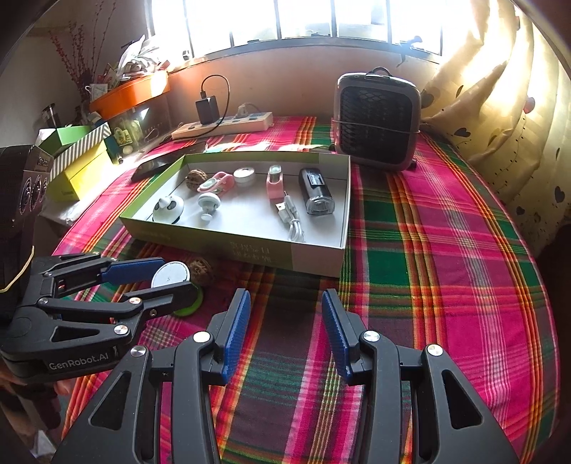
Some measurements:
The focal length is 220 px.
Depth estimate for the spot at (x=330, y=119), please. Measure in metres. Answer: 0.467 metres
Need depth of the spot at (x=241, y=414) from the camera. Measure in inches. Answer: 4.1 inches
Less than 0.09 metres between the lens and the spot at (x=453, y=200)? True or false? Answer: false
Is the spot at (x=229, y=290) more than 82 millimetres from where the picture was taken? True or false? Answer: true
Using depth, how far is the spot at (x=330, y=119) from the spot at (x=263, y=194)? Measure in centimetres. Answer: 34.7 centimetres
